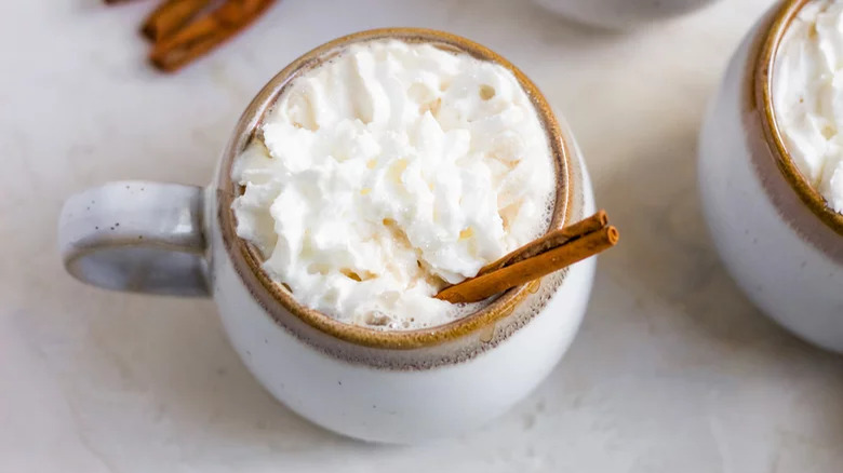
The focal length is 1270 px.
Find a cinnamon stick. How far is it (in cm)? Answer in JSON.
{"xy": [531, 267], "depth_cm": 30.2}
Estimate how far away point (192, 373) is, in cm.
40.3
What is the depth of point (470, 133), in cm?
33.4
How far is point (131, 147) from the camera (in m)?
0.435
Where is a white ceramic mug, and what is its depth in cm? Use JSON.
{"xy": [323, 343], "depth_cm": 31.3}
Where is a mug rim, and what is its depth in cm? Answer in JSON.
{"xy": [320, 319], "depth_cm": 31.0}
